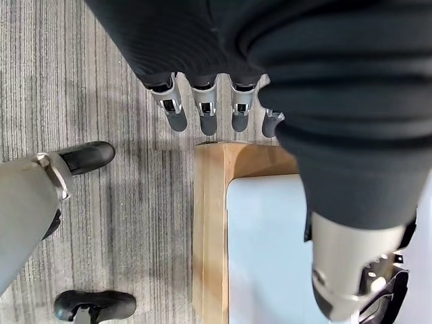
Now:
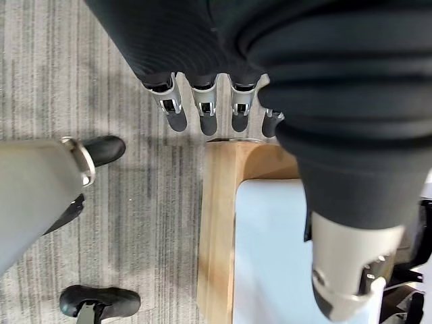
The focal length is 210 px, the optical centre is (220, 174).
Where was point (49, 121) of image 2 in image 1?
[38, 129]
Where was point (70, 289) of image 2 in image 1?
[65, 295]
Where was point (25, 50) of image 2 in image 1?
[13, 61]
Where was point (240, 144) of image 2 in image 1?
[228, 145]
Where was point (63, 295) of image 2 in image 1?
[57, 301]
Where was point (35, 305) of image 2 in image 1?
[29, 312]
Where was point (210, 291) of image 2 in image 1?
[204, 291]
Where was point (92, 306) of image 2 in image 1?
[87, 310]
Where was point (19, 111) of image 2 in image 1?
[8, 120]
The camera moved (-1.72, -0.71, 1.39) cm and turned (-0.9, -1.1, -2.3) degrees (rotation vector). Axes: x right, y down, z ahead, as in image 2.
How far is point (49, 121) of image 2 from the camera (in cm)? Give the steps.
Match in image 1: (38, 129)
Lens distortion: small
Without the rotation = (38, 129) rotated by (0.9, 1.1, 2.3) degrees = (46, 119)
Shift in x = 46 - 49 = -3 px, too small to triangulate
Depth ≈ 48.1 cm
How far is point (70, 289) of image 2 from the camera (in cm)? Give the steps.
Match in image 1: (65, 295)
Lens distortion: small
Without the rotation = (65, 295) rotated by (0.9, 1.1, 2.3) degrees = (68, 283)
Shift in y = 283 - 289 = -6 px, too small to triangulate
Depth ≈ 50.0 cm
